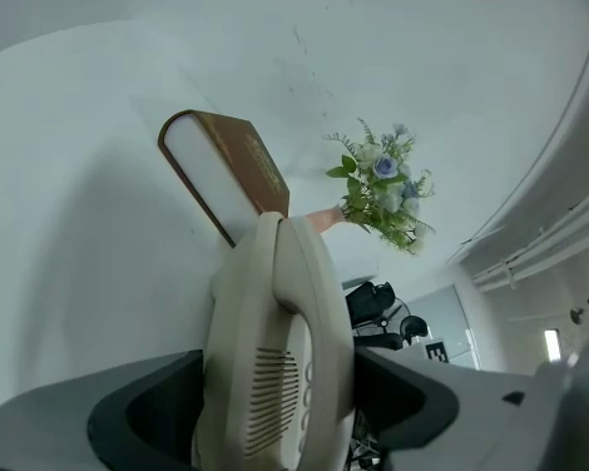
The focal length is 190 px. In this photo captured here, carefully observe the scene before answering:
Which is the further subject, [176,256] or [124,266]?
[176,256]

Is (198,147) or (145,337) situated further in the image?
(198,147)

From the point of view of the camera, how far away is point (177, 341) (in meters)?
0.091

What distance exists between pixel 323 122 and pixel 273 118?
111mm

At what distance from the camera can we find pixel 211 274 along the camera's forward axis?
5.73 inches

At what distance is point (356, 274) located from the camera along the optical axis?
153.7 cm

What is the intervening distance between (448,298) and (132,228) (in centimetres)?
363.8

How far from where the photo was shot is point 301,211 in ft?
2.098

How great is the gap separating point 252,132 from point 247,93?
0.320ft

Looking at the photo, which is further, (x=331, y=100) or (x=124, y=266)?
(x=331, y=100)

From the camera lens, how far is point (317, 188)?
567mm

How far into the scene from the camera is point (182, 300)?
0.109 metres

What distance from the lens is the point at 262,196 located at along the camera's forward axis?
19.9 centimetres

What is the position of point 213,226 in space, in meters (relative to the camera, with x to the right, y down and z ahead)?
(-0.078, -0.010, 0.175)

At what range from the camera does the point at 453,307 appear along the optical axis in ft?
7.897

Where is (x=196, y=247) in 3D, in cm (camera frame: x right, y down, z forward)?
(-8.0, 0.9, 14.2)

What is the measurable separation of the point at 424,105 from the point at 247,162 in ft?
1.596

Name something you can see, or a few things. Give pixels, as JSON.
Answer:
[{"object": "handset", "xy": [323, 360]}]
